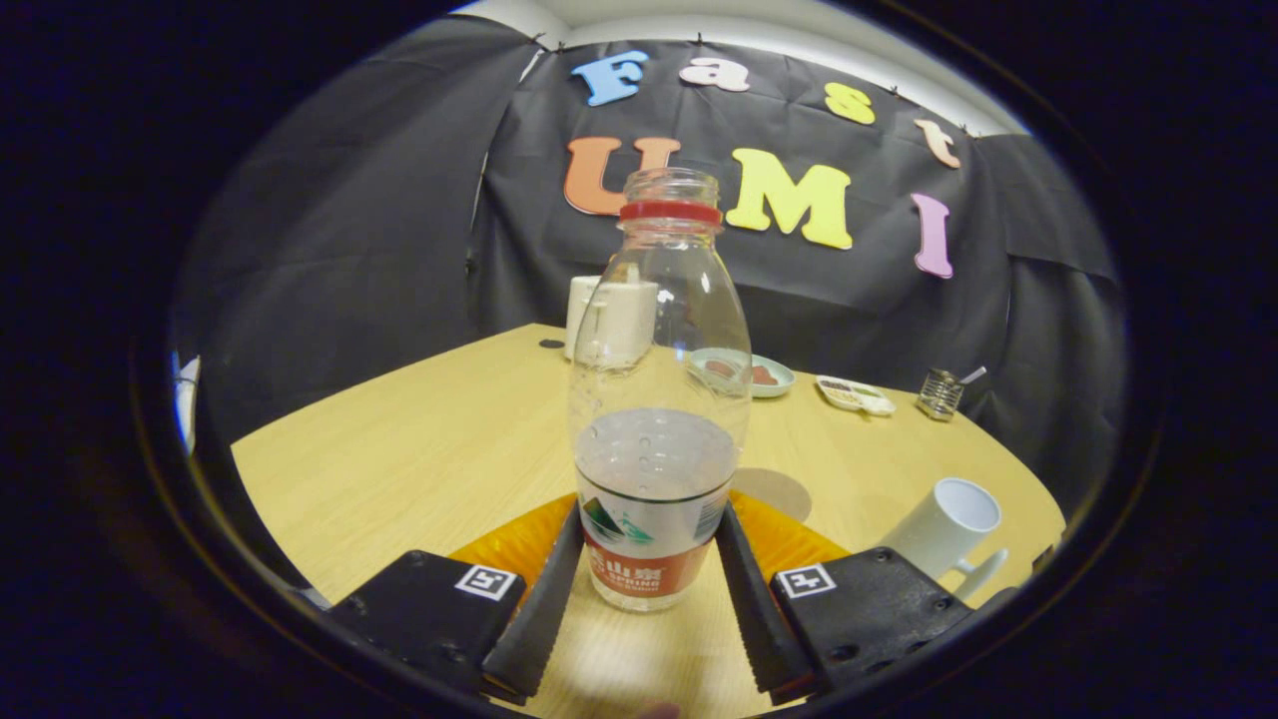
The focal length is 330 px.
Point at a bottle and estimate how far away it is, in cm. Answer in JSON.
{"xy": [656, 400], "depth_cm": 9.0}
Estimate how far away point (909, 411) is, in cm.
49.0
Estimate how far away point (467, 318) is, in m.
0.809
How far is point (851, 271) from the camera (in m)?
0.674
